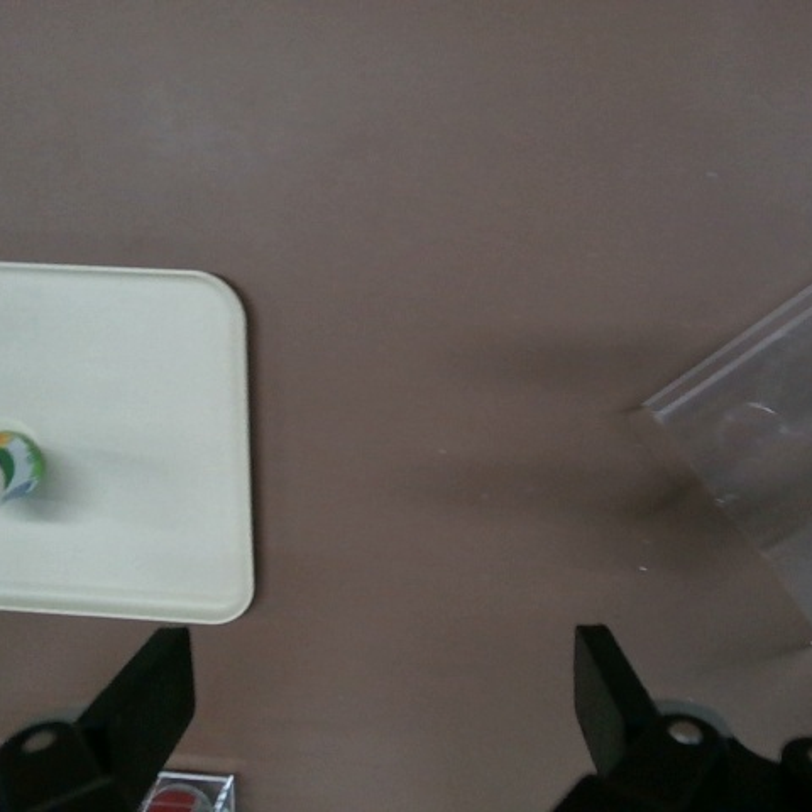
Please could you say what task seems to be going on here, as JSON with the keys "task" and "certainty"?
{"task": "possibly moving small objects between containers on a tabletop; nothing is visibly held at the moment", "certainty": "low"}
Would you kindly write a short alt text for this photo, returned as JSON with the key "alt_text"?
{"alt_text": "View from a gripper over a brown surface, with a pale rounded tray holding a small colorful object on the left and a clear plastic item on the right."}
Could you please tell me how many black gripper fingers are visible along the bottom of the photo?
Two gripper fingers
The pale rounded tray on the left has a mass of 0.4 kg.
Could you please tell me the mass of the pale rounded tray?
The pale rounded tray has a mass of 0.4 kg.
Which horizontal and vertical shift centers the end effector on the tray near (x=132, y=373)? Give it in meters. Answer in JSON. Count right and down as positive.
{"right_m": -0.199, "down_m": -0.038}
